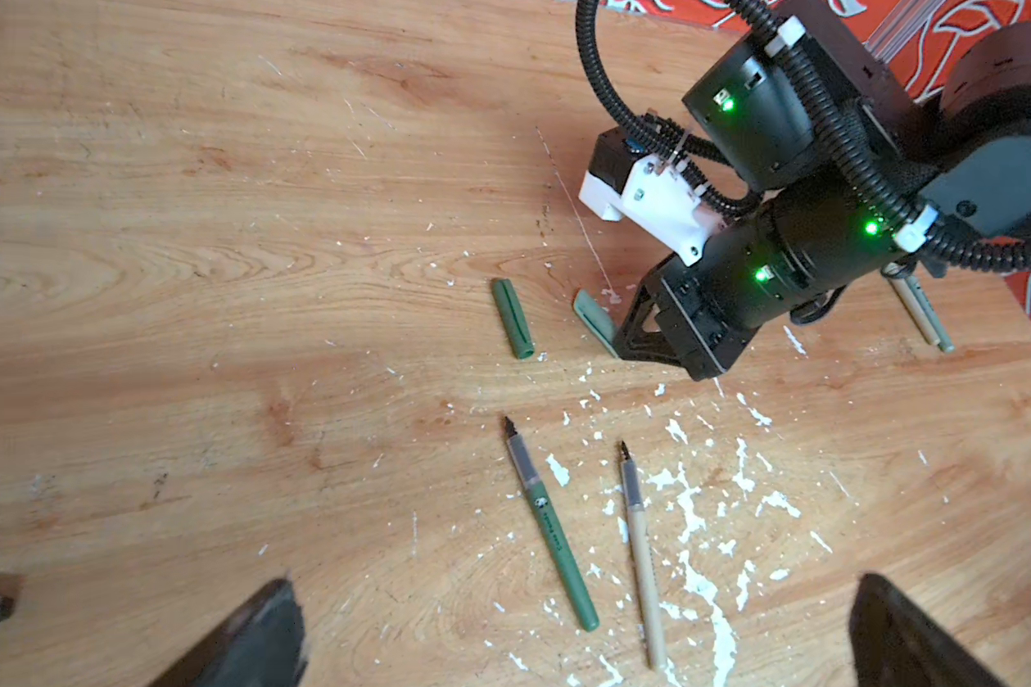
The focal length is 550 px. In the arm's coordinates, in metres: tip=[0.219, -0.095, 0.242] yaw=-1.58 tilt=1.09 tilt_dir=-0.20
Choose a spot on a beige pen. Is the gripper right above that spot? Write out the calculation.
Beige pen: at (641, 558)
Going straight down, the gripper lands at: (402, 663)
Error right in the picture ~ 0.134 m
Error up in the picture ~ 0.051 m
Picture right, in the arm's axes = (cos(yaw), sin(yaw)) = (cos(-1.58), sin(-1.58)) = (-0.009, -1.000)
Picture up, in the arm's axes = (-sin(yaw), cos(yaw)) = (1.000, -0.009)
Move = error right * picture right + error up * picture up = 0.134 * (-0.009, -1.000) + 0.051 * (1.000, -0.009) = (0.050, -0.134) m
Target = tip + move = (0.219, -0.095) + (0.050, -0.134) = (0.269, -0.229) m
Distance to move = sqrt(0.050**2 + (-0.134)**2) = 0.143 m
Lined up (within 0.02 m)? 0.143 >= 0.02, so no
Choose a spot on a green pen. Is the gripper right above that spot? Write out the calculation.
Green pen: at (551, 525)
Going straight down, the gripper lands at: (402, 663)
Error right in the picture ~ 0.075 m
Error up in the picture ~ 0.065 m
Picture right, in the arm's axes = (cos(yaw), sin(yaw)) = (cos(-1.58), sin(-1.58)) = (-0.009, -1.000)
Picture up, in the arm's axes = (-sin(yaw), cos(yaw)) = (1.000, -0.009)
Move = error right * picture right + error up * picture up = 0.075 * (-0.009, -1.000) + 0.065 * (1.000, -0.009) = (0.064, -0.076) m
Target = tip + move = (0.219, -0.095) + (0.064, -0.076) = (0.283, -0.171) m
Distance to move = sqrt(0.064**2 + (-0.076)**2) = 0.099 m
Lined up (within 0.02 m)? 0.099 >= 0.02, so no
